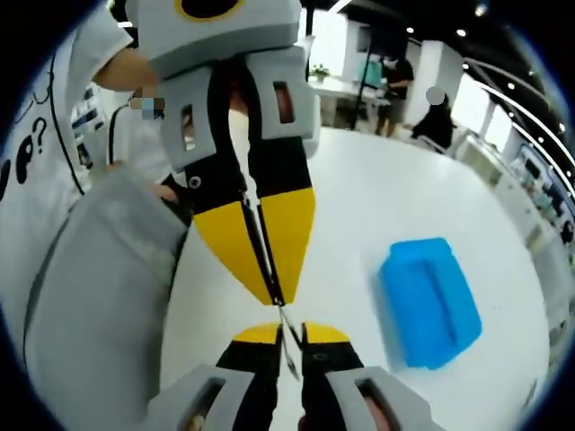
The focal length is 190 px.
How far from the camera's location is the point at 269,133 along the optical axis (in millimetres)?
67

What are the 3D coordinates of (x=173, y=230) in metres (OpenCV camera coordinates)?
(-0.188, 0.003, 0.269)

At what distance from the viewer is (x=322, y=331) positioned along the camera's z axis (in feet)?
0.291

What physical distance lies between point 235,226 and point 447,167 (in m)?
0.862

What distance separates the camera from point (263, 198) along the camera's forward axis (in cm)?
6.9

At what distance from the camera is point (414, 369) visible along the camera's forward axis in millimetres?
156

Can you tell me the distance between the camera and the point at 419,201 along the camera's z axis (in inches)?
14.74

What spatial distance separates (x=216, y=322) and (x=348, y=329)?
15.7cm

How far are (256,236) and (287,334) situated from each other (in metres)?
0.167

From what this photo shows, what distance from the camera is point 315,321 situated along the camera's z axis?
20.6 cm

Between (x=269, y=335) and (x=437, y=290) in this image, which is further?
(x=437, y=290)

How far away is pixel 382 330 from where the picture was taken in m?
0.197

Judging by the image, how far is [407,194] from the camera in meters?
0.387

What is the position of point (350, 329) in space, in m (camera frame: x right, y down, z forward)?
(0.074, 0.122, 0.200)

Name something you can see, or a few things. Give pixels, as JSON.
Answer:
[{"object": "tweezers", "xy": [289, 355]}]

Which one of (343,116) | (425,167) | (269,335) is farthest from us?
(343,116)

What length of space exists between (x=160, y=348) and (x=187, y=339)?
56 millimetres

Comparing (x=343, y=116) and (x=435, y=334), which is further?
(x=343, y=116)
